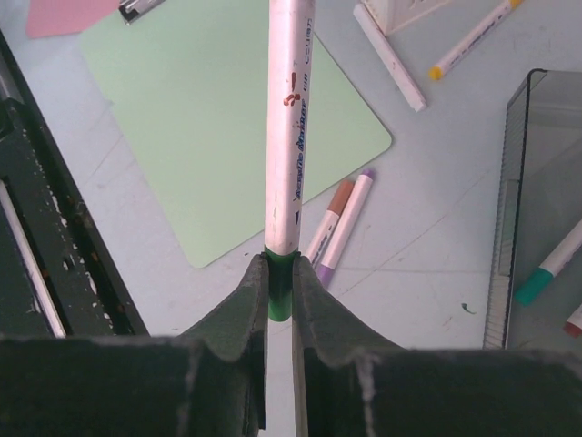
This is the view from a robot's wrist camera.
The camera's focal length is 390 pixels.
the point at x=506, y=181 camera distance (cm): 31
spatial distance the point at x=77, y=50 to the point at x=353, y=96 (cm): 32
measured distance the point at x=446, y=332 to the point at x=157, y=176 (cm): 30
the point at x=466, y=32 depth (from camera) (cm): 36
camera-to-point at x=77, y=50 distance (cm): 44
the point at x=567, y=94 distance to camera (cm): 31
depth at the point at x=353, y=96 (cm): 37
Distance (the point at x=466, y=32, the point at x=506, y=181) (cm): 15
